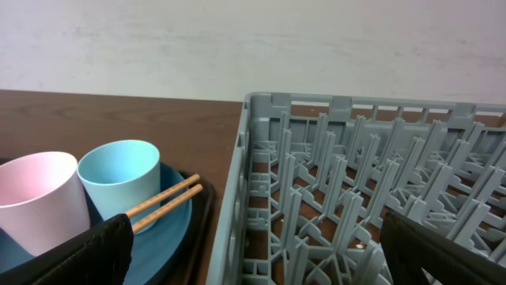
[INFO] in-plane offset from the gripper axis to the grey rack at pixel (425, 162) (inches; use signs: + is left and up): -10.2, -4.6
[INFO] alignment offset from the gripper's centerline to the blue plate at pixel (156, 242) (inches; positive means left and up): 4.0, -5.6
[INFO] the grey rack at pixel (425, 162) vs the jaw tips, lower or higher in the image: higher
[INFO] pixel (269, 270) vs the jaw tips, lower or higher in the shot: lower
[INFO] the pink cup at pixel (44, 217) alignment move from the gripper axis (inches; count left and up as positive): 7.1, -3.2
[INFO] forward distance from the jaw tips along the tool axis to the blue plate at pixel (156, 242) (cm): 13.2
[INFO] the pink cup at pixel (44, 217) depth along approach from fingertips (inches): 4.0
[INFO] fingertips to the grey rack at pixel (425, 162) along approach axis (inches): 10.3
